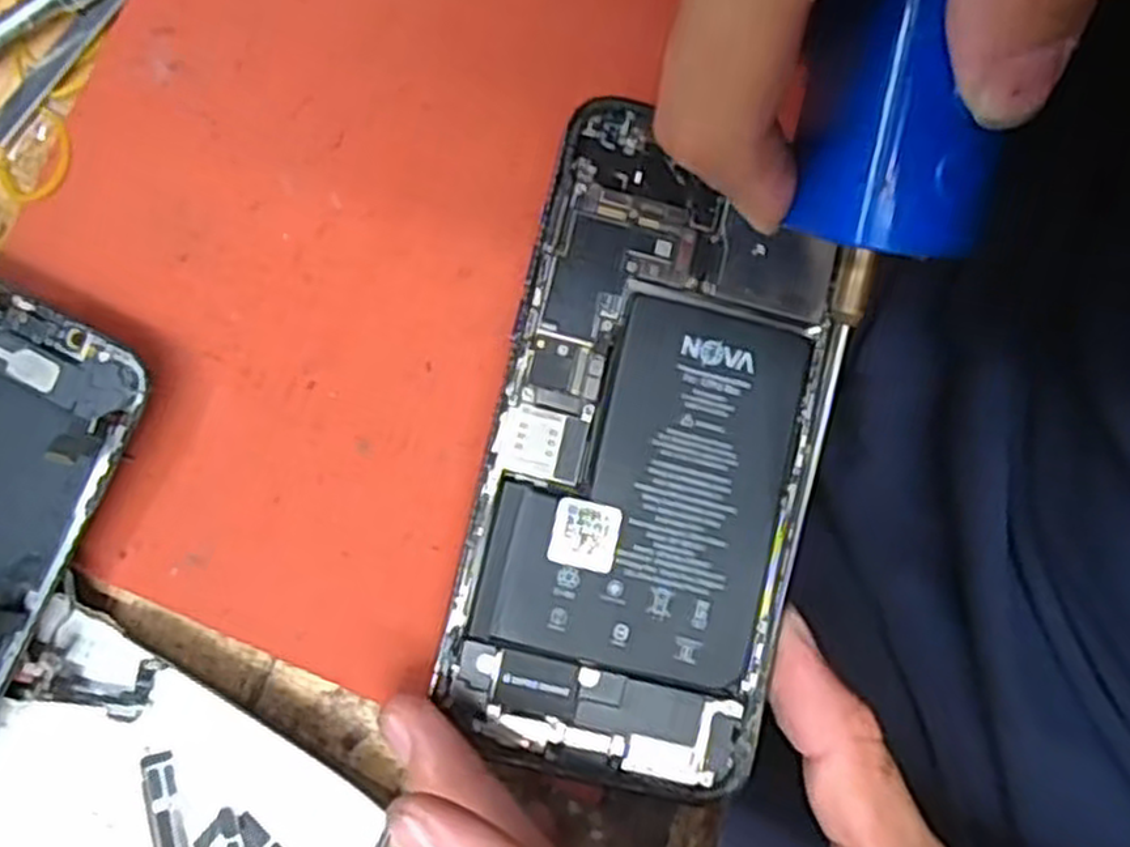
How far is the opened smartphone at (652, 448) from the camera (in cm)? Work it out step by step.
Edge pixels: (648, 106), (494, 751)
True size across the view ≈ 16.1 cm
Size in the image = sqrt((648 - 494)^2 + (751 - 106)^2) = 663 px
Focal length ≈ 940 px
Depth = focal length * true size / size in the image = 940 * 16.1 / 663 = 22.8 cm
